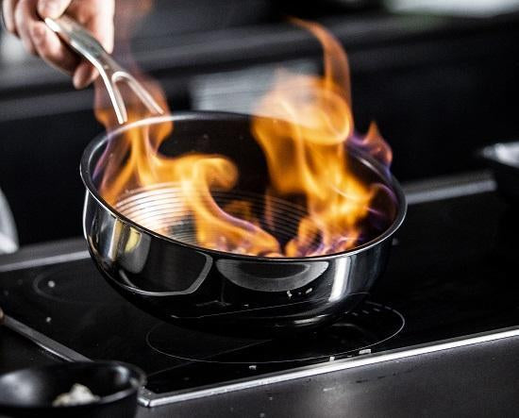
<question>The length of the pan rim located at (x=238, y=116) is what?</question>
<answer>That's around 0.25 m.</answer>
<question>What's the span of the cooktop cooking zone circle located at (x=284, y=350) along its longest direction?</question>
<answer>It comes to about 0.19 m.</answer>
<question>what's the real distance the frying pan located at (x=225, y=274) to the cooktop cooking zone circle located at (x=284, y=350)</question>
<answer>My estimate is 0.10 m.</answer>
